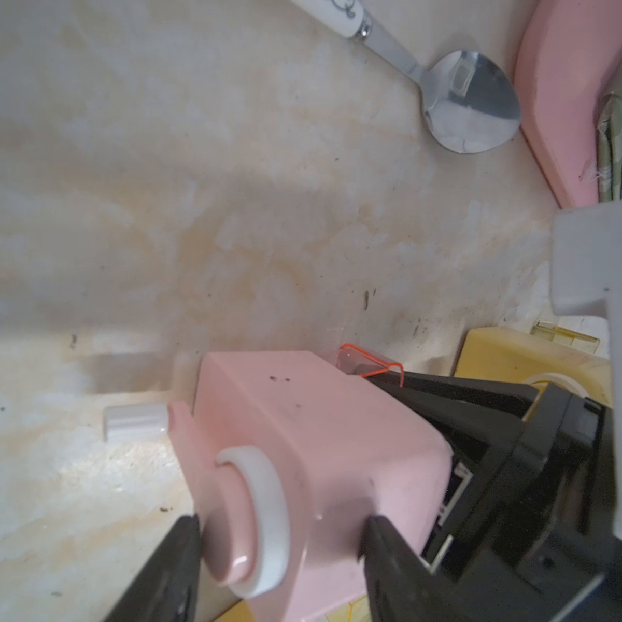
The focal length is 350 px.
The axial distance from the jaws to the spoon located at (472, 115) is 0.117 meters.
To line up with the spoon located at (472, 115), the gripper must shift right.
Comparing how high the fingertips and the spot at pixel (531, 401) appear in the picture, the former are lower.
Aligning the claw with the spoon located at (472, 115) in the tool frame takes 0.093 meters right and 0.095 meters up.
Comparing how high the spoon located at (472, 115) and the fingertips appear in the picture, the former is higher.
